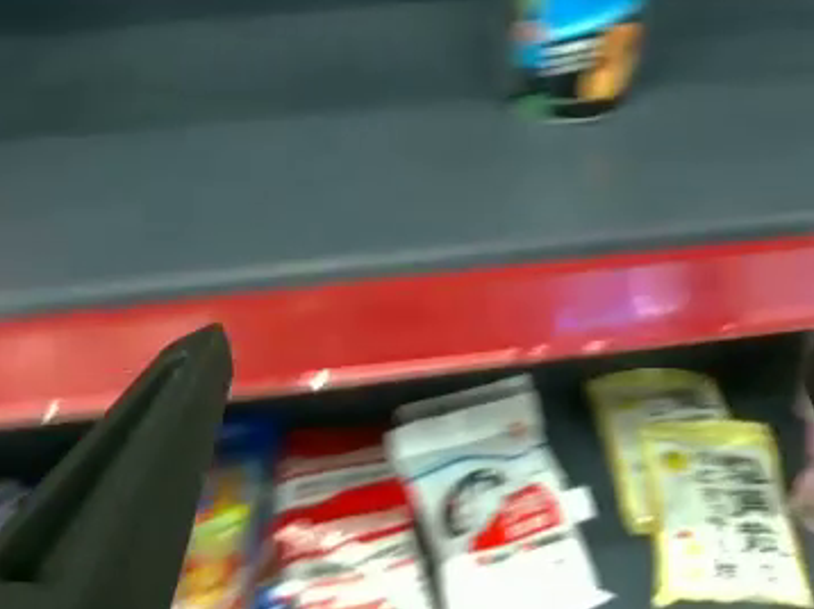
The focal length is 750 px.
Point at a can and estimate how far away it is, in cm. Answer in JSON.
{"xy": [576, 5], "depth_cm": 33.9}
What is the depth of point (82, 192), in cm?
34.3
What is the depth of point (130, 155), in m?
0.365
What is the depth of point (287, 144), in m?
0.368
